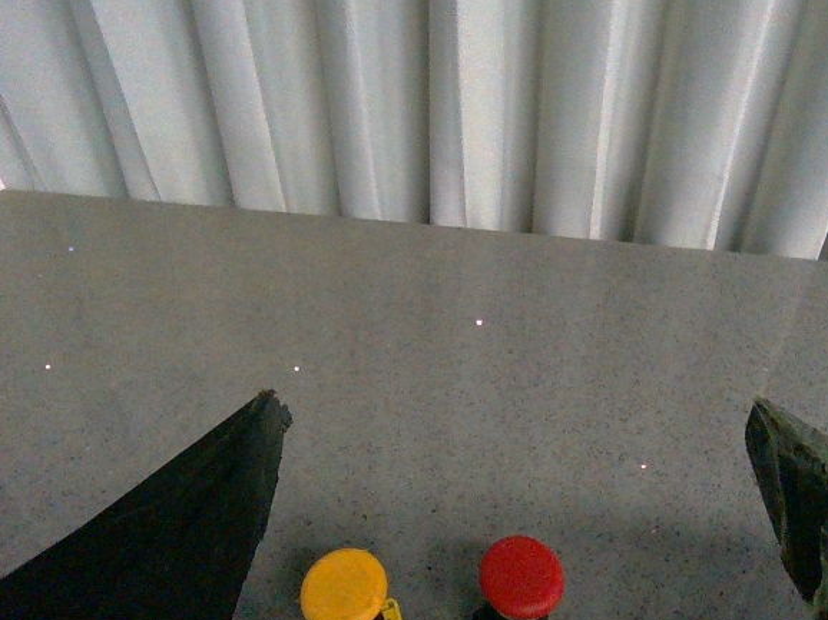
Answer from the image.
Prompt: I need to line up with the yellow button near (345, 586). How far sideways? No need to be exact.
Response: 6cm left

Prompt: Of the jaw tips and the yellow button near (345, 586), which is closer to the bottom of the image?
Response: the yellow button near (345, 586)

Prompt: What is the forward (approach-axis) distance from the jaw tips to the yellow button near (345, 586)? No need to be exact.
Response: 7cm

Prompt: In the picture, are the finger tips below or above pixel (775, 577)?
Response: above

